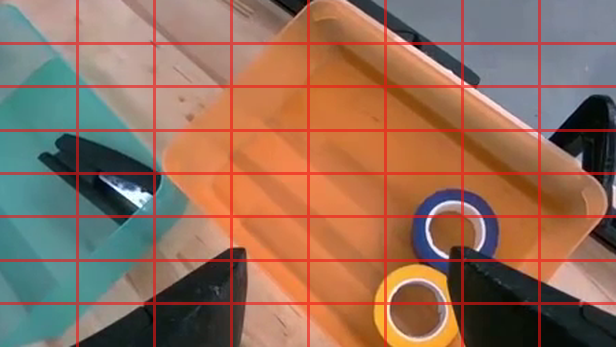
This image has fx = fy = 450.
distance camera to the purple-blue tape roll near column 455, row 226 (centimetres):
34.3
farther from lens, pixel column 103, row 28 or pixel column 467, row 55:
pixel column 467, row 55
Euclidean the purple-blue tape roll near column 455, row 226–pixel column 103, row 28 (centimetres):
39.8
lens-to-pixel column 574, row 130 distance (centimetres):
34.7
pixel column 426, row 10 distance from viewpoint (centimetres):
140.5
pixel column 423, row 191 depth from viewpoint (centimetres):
35.6
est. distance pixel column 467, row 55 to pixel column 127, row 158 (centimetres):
119.0
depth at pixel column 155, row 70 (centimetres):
43.8
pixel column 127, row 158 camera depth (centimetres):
38.4
